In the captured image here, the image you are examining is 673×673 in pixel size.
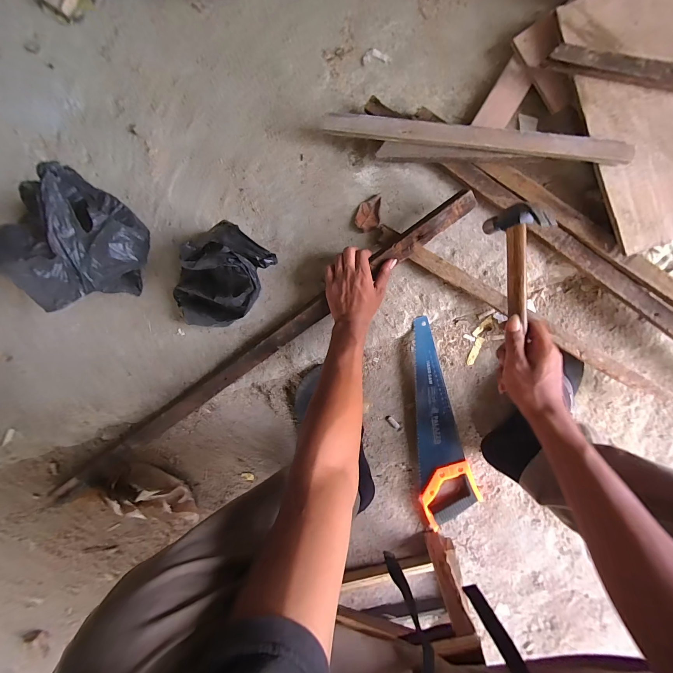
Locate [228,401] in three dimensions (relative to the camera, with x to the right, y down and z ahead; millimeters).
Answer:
(-226, 135, 623)

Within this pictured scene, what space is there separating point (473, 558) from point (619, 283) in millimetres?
618

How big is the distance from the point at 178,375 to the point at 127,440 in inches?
7.61

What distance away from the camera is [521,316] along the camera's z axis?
1.307 feet

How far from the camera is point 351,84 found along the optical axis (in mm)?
518

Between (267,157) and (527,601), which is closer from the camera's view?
(267,157)

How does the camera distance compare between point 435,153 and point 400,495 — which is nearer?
point 435,153

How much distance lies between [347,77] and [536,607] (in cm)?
114.0

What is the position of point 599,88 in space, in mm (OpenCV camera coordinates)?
(397, -375, 450)

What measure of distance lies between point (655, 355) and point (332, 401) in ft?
2.16

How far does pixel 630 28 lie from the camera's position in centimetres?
44.2

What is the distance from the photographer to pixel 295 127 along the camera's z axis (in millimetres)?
528

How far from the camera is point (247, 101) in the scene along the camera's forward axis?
1.725 feet

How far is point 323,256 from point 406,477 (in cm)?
48.6

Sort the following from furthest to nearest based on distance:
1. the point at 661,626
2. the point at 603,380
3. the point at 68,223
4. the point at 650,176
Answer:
1. the point at 603,380
2. the point at 650,176
3. the point at 68,223
4. the point at 661,626

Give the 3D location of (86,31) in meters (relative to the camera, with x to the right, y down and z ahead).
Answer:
(-0.439, -0.535, 0.522)

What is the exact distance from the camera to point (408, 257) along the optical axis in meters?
0.52

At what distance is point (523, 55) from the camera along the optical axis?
47.2cm

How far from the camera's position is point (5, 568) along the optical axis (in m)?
0.74

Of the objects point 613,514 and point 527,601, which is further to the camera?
point 527,601

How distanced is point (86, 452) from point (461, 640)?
2.574 feet

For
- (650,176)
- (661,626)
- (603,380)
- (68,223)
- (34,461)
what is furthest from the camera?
(34,461)

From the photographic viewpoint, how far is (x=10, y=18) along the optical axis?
0.53m
